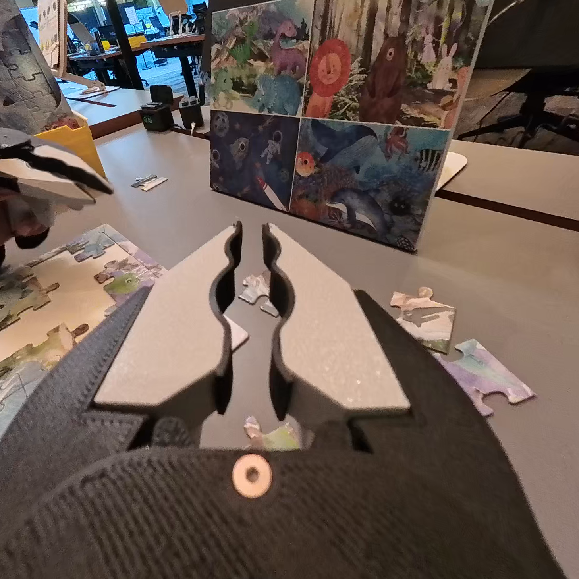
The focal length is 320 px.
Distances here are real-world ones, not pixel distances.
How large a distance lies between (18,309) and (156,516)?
0.37 meters

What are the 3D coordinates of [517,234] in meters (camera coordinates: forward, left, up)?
(0.332, -0.216, 0.056)

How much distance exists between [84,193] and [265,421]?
247mm

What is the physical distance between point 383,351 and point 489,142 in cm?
236.9

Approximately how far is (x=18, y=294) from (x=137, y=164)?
1.159 ft

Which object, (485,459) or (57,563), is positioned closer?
(57,563)

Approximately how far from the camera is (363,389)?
72 mm

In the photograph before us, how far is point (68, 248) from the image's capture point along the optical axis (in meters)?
0.38

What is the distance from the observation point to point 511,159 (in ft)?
1.46

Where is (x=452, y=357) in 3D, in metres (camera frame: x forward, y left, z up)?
(0.244, -0.111, -0.044)

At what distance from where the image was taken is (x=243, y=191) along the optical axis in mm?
424

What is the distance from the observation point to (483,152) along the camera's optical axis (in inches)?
18.26

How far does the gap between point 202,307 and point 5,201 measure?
371 mm

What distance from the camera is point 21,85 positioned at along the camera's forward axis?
0.44m

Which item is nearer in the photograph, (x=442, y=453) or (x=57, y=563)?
(x=57, y=563)

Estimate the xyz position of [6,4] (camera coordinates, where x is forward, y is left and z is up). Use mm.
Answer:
(413, 453, 454)

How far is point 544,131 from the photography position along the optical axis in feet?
6.62

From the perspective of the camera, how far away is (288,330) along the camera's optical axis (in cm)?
8.3

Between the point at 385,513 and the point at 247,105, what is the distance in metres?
0.42

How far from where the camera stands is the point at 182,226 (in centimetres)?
39.5
